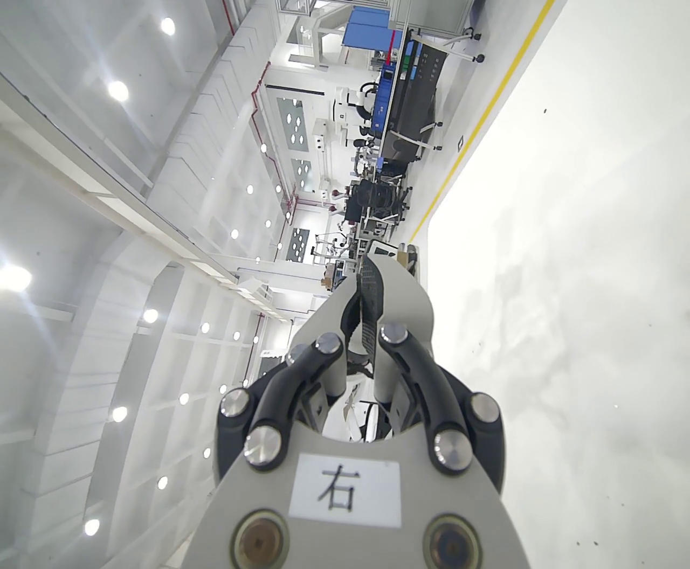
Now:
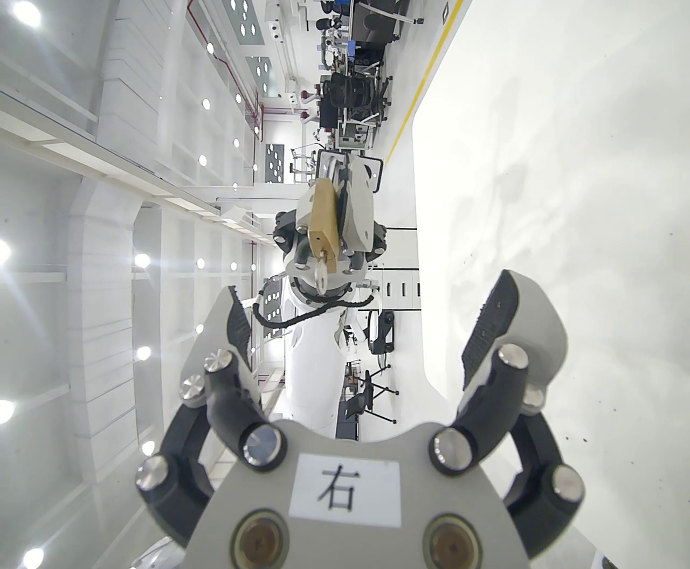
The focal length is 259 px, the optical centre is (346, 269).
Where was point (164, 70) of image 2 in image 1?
[220, 159]
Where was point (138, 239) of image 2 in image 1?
[153, 295]
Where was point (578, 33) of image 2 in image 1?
[562, 168]
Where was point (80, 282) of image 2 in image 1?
[86, 323]
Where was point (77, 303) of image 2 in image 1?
[75, 344]
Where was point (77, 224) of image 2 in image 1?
[104, 270]
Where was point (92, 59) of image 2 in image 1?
[163, 139]
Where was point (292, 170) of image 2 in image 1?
[313, 252]
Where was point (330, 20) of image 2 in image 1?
[365, 141]
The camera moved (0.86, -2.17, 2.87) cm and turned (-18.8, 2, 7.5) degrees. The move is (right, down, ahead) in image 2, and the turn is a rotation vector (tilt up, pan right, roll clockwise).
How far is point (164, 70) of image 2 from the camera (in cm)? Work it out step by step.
Match in image 1: (220, 159)
Lens distortion: too large to triangulate
Depth by eye ≈ 382.2 cm
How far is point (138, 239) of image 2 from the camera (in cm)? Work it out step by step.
Match in image 1: (153, 295)
Lens distortion: too large to triangulate
Depth by eye ≈ 363.2 cm
